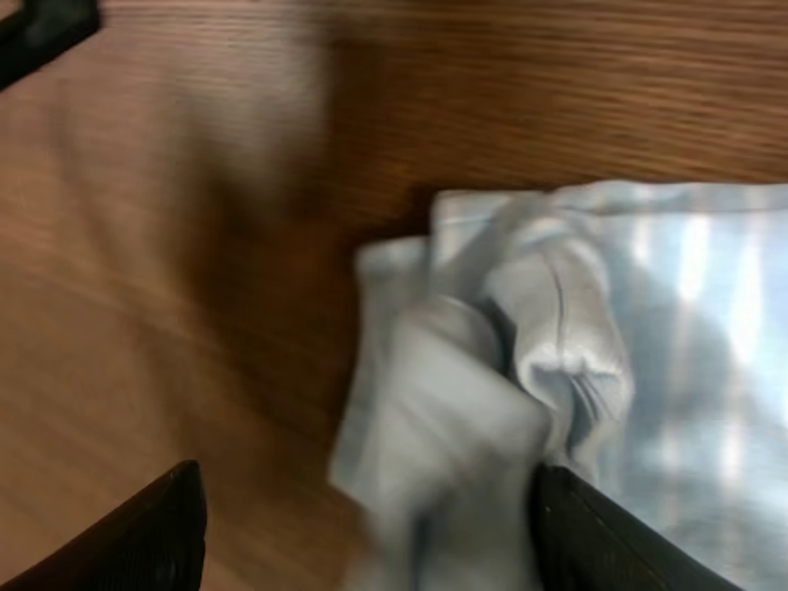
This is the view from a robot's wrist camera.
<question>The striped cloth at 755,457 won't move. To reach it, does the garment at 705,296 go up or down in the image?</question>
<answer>Down</answer>
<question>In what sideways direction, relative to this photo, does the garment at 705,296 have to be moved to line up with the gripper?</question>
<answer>Left</answer>
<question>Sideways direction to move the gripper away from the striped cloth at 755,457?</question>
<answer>Left</answer>
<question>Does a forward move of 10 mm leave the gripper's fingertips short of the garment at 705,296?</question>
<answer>Yes</answer>
